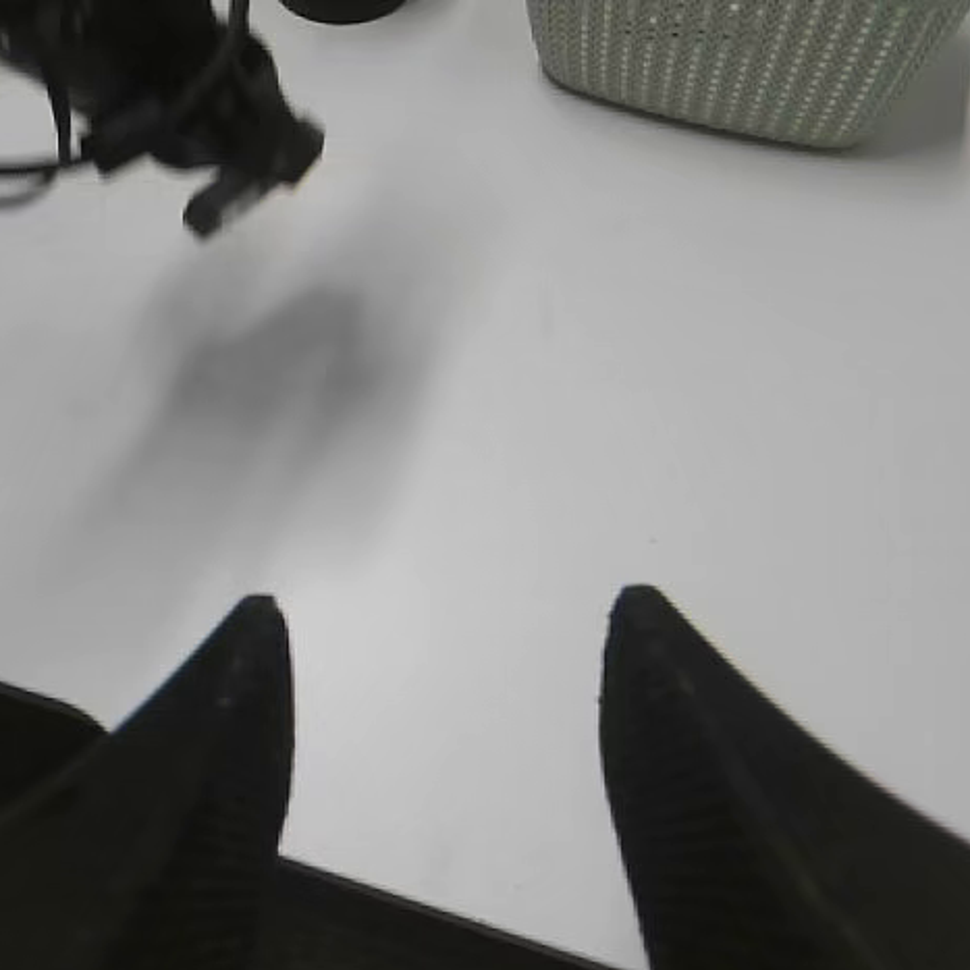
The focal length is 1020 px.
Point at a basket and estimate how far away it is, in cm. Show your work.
Location: (784, 71)
Edge pixels: (549, 73), (914, 73)
Span in the image = 914 − 549 = 365 px
Real span ≈ 15.7 cm
Depth = focal length × real span ÷ span in the image = 1020 × 15.7 ÷ 365 = 43.9 cm
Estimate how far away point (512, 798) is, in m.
0.308
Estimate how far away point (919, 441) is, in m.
0.377
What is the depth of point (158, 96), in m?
0.280
